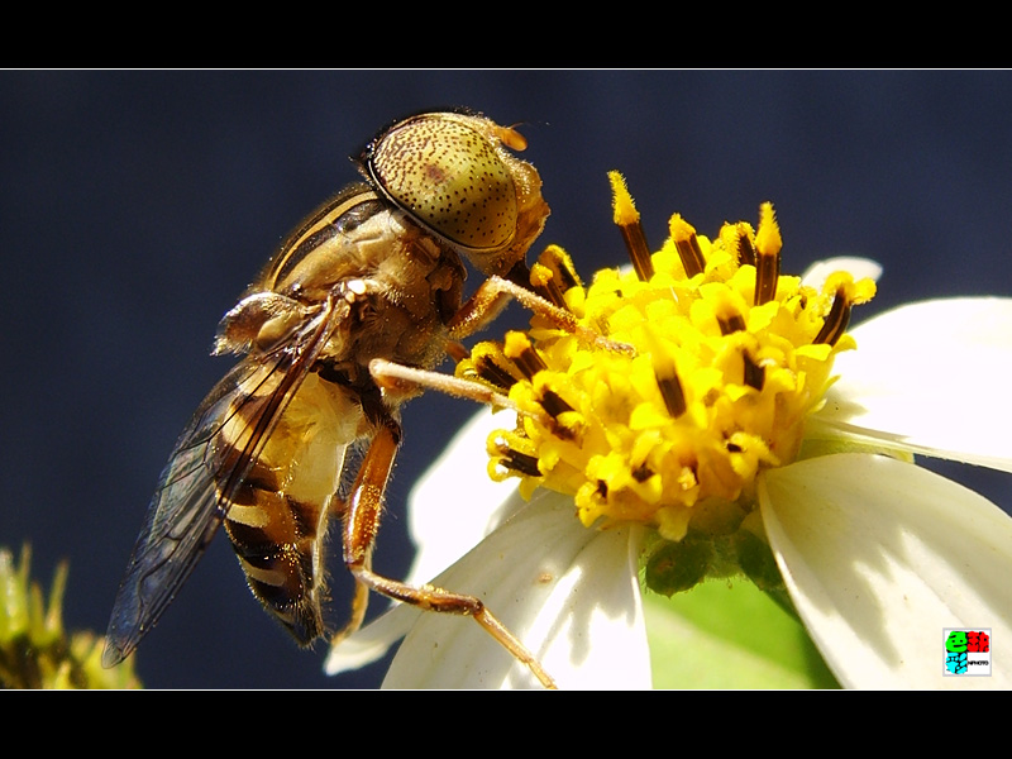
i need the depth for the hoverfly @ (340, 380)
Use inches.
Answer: 1.4 inches
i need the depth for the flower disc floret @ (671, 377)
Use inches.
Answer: 1.2 inches
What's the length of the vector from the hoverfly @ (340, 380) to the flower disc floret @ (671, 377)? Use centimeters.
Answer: 0.8 centimeters
